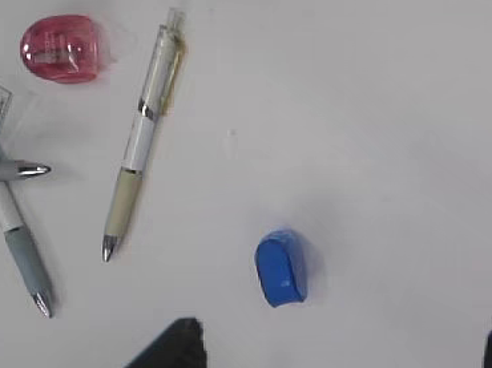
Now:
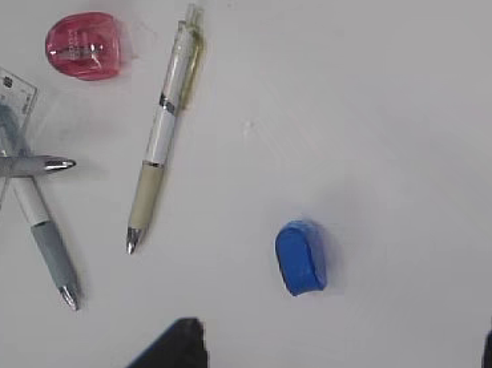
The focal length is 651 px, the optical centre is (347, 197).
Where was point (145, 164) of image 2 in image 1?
[123, 170]
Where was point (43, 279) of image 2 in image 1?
[16, 286]
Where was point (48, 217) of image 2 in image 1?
[22, 222]
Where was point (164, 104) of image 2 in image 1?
[143, 110]
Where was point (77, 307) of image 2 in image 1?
[51, 314]
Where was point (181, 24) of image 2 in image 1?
[162, 29]
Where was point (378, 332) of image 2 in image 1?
[358, 343]
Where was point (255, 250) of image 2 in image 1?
[235, 259]
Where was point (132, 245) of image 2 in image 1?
[108, 252]
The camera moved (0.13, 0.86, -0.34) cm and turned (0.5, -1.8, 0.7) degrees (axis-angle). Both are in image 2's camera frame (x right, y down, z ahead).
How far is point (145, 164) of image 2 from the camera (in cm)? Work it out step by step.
Same point in image 1: (123, 170)
Lens distortion: small
Corrected for the turn = (123, 170) rotated by (-0.5, 1.8, -0.7) degrees = (145, 179)
Shift in y = 179 - 164 = 15 px
Pixels from centre = 179 - 197 = -18 px
Depth = (focal length · move down - pixels from centre · move ahead) / shift = (651 · 0.86 - (-18) · (-0.34)) / 15 = (559.86 - 6.12) / 15 = 553.74 / 15 = 36.9 cm
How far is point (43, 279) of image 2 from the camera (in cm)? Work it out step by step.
Same point in image 1: (16, 286)
Lens distortion: small
Corrected for the turn = (16, 286) rotated by (-0.5, 1.8, -0.7) degrees = (42, 294)
Shift in y = 294 - 279 = 15 px
Pixels from centre = 294 - 197 = 97 px
Depth = (focal length · move down - pixels from centre · move ahead) / shift = (651 · 0.86 - 97 · (-0.34)) / 15 = (559.86 - (-32.98)) / 15 = 592.84 / 15 = 39.5 cm
